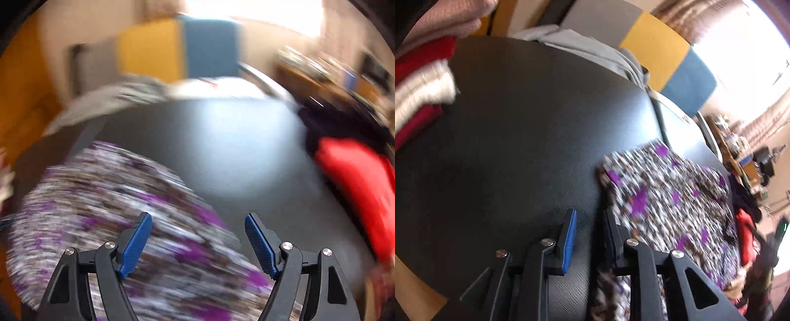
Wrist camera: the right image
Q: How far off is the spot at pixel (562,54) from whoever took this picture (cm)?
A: 31.0 centimetres.
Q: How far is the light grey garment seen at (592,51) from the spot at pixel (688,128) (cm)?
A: 50.7 centimetres.
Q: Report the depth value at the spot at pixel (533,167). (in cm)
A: 14.5 centimetres.
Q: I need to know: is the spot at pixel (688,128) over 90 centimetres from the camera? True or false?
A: False.
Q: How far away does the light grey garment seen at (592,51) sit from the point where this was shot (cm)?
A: 51.2 centimetres.
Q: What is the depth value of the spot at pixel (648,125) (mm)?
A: 292 millimetres.
